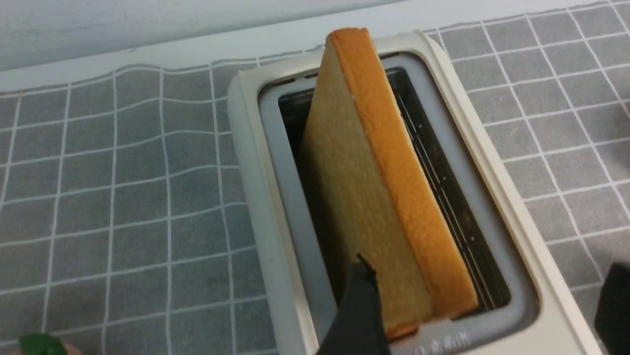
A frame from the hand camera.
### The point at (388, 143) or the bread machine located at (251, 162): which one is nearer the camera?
That's the point at (388, 143).

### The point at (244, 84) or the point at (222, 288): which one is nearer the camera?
That's the point at (244, 84).

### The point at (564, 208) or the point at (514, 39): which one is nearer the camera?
That's the point at (564, 208).

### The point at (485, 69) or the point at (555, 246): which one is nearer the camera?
That's the point at (555, 246).

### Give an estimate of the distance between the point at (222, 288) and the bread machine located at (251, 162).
I get 0.160 meters.

